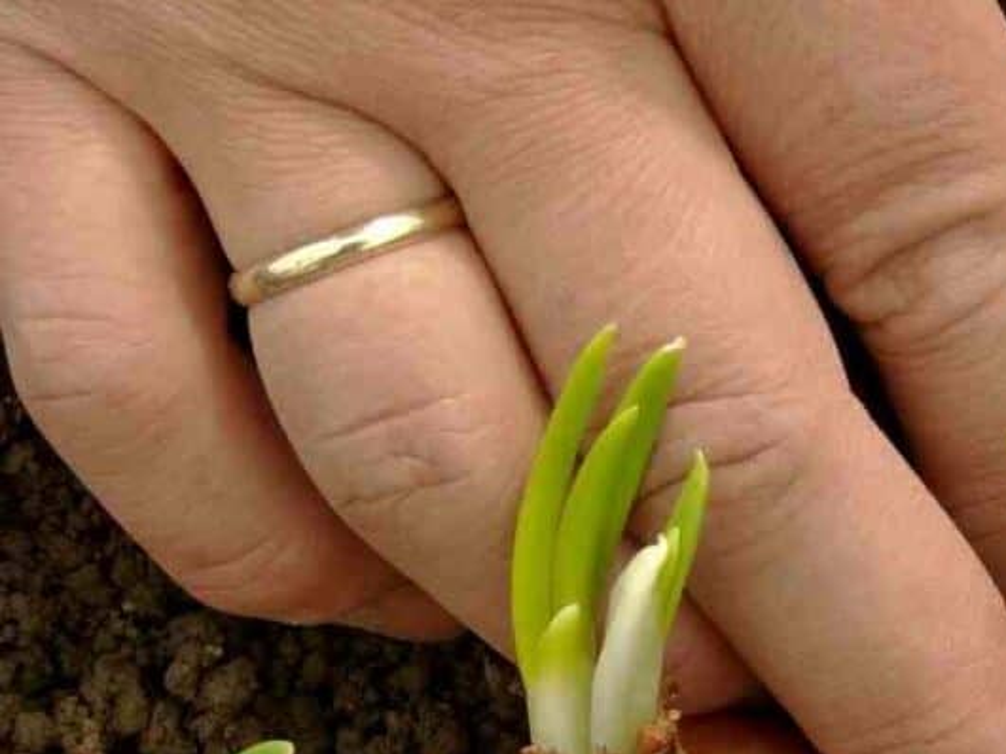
Prompt: What is the maximum extent of the gold ring?
Response: 0.021 m.

